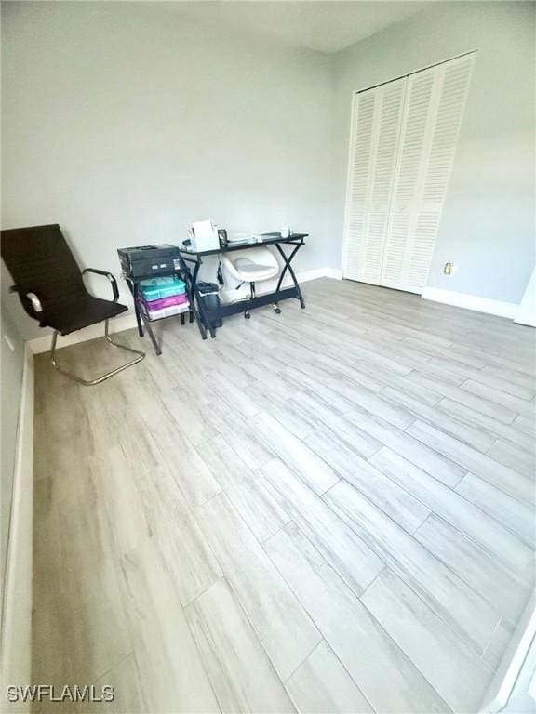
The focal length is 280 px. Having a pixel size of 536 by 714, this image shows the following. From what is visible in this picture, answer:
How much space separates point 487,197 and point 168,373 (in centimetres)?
324

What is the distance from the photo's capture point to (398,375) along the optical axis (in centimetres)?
196

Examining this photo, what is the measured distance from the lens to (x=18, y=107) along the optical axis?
188cm

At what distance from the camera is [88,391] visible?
6.18ft

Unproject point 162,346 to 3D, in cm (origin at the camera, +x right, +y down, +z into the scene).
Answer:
(-94, -10, 245)

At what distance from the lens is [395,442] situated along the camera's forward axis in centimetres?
143

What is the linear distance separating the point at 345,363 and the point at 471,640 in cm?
153

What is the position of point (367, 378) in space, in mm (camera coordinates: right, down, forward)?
(695, 153, 1934)

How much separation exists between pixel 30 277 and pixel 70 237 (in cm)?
51

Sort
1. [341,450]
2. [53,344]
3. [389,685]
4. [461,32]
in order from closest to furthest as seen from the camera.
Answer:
[389,685]
[341,450]
[53,344]
[461,32]

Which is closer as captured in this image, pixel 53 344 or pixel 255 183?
pixel 53 344

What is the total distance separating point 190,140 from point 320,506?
3.10m

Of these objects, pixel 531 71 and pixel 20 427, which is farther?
pixel 531 71

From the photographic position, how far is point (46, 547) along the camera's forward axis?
1.05 m

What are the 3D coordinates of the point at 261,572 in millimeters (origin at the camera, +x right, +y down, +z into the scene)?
(-21, 751, 960)

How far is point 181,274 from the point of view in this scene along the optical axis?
238 cm

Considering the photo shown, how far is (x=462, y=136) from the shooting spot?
2535 millimetres

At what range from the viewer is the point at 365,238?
356 cm

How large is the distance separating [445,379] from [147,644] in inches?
79.9

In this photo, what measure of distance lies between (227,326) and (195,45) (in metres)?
2.37

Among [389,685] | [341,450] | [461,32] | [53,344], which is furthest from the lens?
[461,32]

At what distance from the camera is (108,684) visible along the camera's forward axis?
2.48 feet

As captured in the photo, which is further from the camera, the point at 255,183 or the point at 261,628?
the point at 255,183
